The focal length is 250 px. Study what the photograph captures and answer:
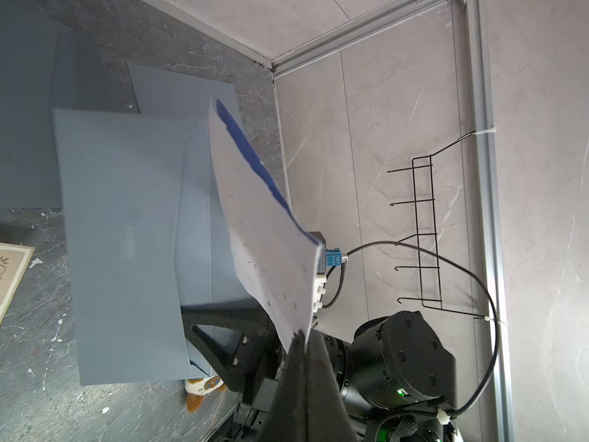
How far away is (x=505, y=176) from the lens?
48.1cm

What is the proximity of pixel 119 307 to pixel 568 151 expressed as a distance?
0.708m

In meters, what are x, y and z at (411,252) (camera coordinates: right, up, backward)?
(0.297, -0.073, -0.616)

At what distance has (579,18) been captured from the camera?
0.388 meters

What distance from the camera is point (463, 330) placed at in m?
0.575

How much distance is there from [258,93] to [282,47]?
14.5 cm

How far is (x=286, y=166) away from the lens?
2.604 feet

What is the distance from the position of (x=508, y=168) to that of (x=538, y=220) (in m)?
0.111

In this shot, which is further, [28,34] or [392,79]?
[392,79]

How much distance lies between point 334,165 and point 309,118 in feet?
0.510

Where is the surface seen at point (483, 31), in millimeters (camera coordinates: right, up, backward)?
(364, 341, -443)

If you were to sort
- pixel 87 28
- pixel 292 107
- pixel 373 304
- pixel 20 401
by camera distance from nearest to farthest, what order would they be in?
pixel 20 401 < pixel 87 28 < pixel 373 304 < pixel 292 107

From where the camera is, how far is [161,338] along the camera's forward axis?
0.226m

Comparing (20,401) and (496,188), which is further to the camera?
(496,188)

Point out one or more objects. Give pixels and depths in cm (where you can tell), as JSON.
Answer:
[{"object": "envelope", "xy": [122, 248], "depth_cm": 21.1}, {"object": "letter paper", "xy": [260, 230]}]

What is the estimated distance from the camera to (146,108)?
0.402 metres

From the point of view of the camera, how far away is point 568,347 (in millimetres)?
471

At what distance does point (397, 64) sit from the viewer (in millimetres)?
562
